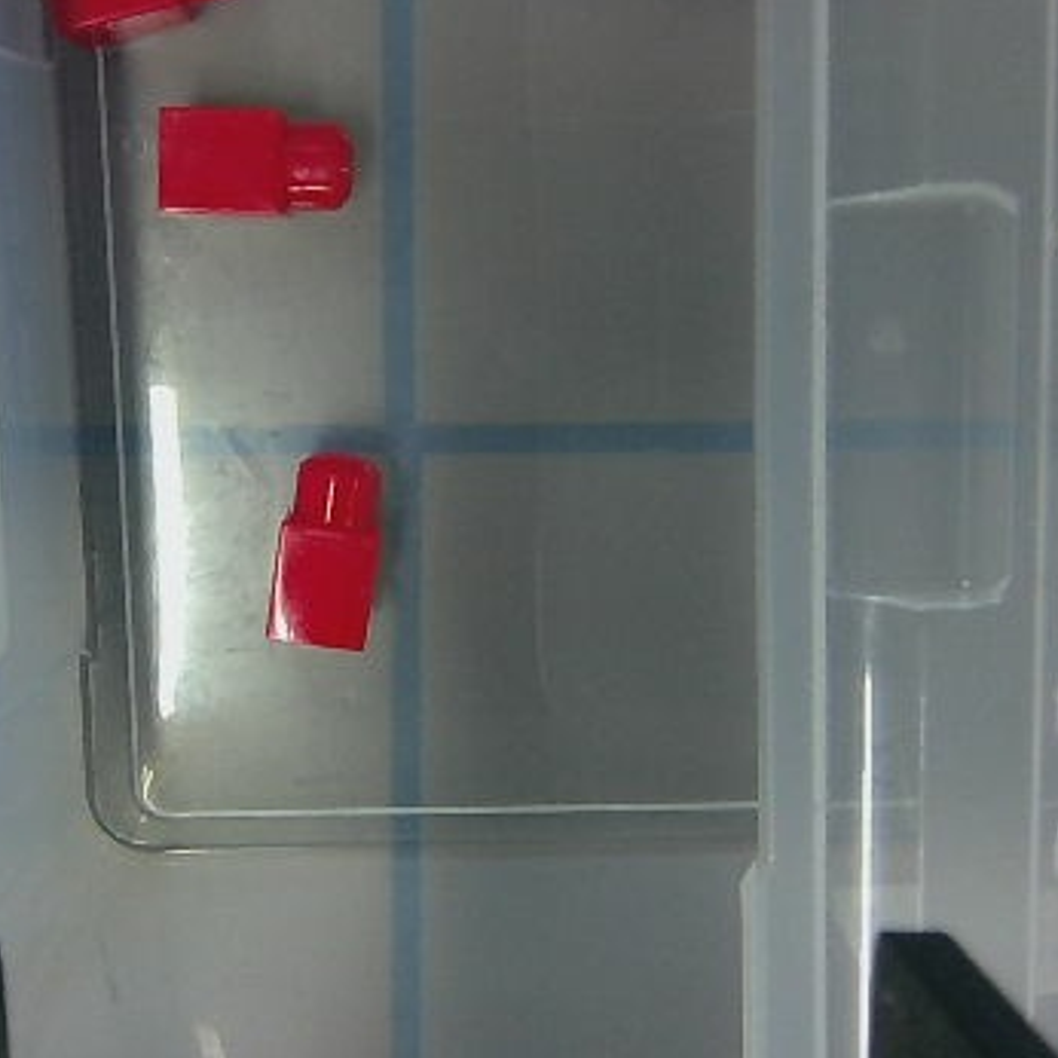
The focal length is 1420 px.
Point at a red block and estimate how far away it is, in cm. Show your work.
Location: (227, 160)
Endpoints: (160, 160), (353, 160)
Apparent size = 353 - 160 = 193 px
Real size: about 5.6 cm
Distance from the camera = focal length * real size / apparent size = 1420 * 5.6 / 193 = 41.2 cm
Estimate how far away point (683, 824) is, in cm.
46.7
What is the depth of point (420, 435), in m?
0.46
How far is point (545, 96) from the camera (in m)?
0.44
